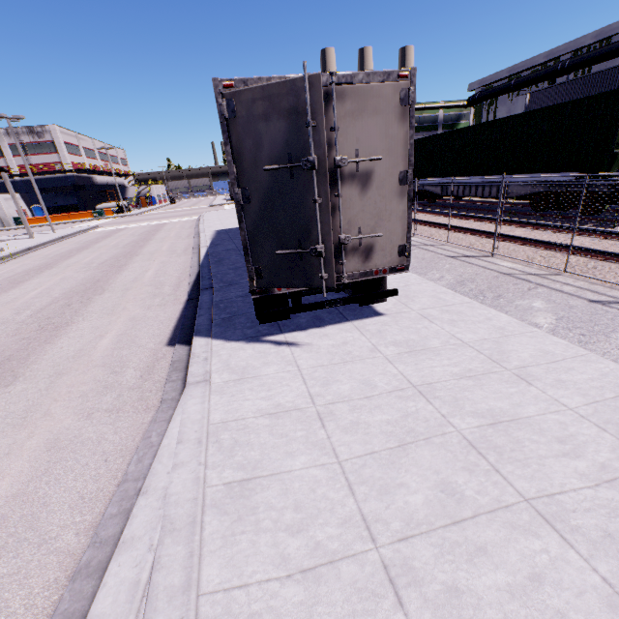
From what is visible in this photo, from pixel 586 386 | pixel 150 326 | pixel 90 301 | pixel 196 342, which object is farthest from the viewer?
pixel 90 301

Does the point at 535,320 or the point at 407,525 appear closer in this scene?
the point at 407,525

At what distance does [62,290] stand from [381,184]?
11.5 m

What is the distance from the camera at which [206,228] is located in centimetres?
2111

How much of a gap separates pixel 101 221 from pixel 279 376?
4976cm

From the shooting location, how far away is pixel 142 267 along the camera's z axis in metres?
13.0

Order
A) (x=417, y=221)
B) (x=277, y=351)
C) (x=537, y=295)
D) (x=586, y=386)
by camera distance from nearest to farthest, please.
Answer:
(x=586, y=386), (x=277, y=351), (x=537, y=295), (x=417, y=221)

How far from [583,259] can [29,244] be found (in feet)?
105

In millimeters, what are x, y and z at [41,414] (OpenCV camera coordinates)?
(-3885, 1519, 4480)

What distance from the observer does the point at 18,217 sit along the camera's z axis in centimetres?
4947

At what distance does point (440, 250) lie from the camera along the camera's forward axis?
33.6 ft

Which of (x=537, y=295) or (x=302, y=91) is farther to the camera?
(x=537, y=295)

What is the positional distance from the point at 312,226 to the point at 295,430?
8.49ft

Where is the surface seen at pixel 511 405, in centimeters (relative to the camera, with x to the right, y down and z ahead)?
(219, 105, 337)

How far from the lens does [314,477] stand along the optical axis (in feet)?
9.18

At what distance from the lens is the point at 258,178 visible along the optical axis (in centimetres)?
414

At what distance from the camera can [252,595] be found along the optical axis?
6.68 feet

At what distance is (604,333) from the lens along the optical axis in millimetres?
4793

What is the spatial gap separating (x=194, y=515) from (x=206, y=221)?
26543mm

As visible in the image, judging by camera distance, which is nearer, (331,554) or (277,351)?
(331,554)

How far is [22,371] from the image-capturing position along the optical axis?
570cm

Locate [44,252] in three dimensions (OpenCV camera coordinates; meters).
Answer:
(-17.13, -3.65, 19.97)

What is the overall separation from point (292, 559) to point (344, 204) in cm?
424
